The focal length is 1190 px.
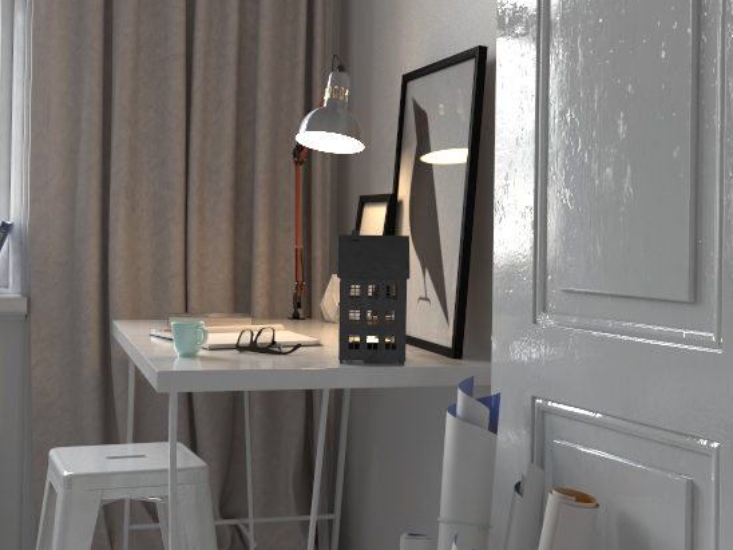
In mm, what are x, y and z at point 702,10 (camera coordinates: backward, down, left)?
(-1501, -338, -430)

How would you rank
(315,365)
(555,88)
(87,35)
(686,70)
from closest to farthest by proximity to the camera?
(686,70), (555,88), (315,365), (87,35)

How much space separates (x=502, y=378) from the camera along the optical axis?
6.35 ft

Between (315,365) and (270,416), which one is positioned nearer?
(315,365)

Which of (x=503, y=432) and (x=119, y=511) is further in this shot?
(x=119, y=511)

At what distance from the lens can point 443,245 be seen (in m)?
2.44

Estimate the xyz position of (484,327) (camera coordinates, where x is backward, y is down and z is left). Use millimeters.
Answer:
(-2418, 105, -240)

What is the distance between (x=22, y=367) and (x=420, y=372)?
5.10 feet

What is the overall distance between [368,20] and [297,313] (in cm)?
83

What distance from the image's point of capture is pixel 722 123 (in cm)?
146

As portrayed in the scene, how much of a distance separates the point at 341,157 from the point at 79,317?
89 cm

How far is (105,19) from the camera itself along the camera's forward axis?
3281mm

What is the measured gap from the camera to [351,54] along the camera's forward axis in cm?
341

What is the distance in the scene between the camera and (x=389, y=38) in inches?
120

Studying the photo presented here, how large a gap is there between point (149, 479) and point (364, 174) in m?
1.17

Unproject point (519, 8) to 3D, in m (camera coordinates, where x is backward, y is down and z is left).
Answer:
(-1.88, -0.43, -0.24)

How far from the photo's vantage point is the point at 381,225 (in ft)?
9.14

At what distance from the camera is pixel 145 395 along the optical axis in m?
3.28

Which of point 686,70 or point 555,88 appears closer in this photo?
point 686,70

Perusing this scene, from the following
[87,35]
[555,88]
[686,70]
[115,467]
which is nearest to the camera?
[686,70]

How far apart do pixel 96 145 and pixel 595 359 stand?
1.91 metres

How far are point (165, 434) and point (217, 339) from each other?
0.88 m

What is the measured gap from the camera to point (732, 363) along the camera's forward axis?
1.45m
